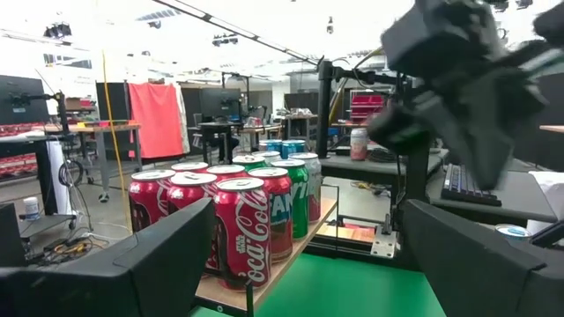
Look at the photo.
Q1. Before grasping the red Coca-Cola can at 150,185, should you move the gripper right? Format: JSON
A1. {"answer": false}

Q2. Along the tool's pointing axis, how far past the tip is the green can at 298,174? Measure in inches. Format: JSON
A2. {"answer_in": 11.7}

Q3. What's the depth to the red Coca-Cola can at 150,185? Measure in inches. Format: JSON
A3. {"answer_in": 13.9}

